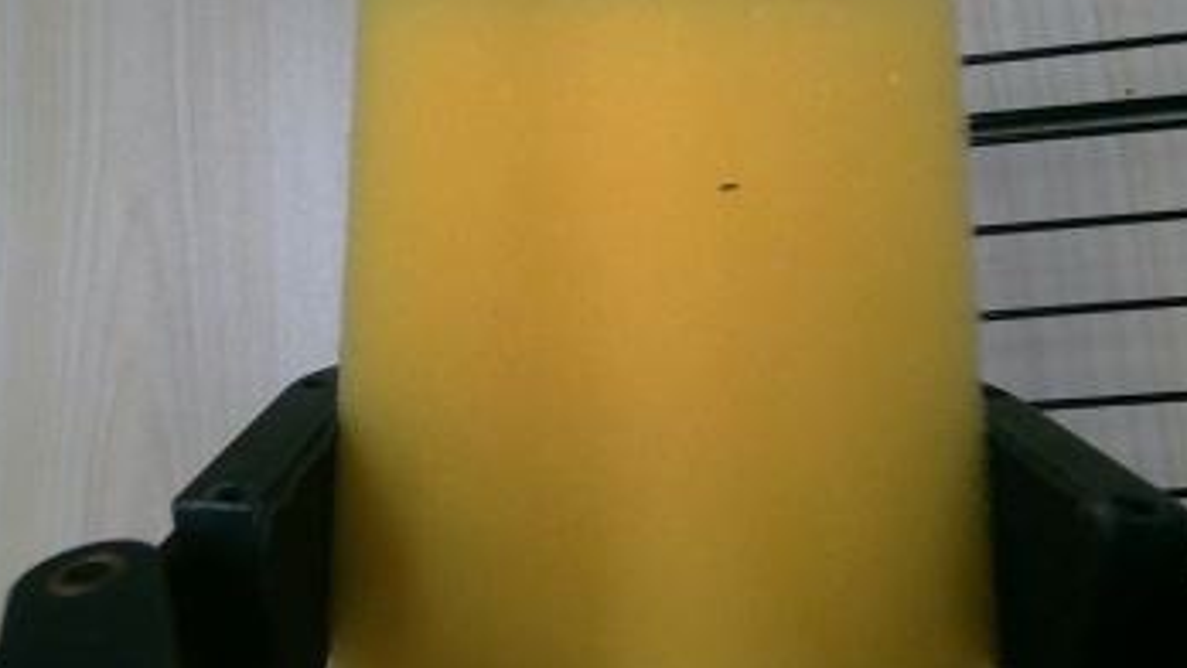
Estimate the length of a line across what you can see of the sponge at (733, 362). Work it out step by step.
Real size ≈ 6.0 cm
Edge pixels: (342, 362), (973, 362)
Size in the image = 973 − 342 = 631 px
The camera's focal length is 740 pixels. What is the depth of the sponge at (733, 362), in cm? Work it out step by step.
Depth = focal length × real size / size in the image = 740 × 6.0 / 631 = 7.0 cm
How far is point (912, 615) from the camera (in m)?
0.066
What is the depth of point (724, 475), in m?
0.067
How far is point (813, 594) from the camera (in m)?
0.066
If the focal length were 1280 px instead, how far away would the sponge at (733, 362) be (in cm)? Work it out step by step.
Depth = focal length × real size / size in the image = 1280 × 6.0 / 631 = 12.2 cm
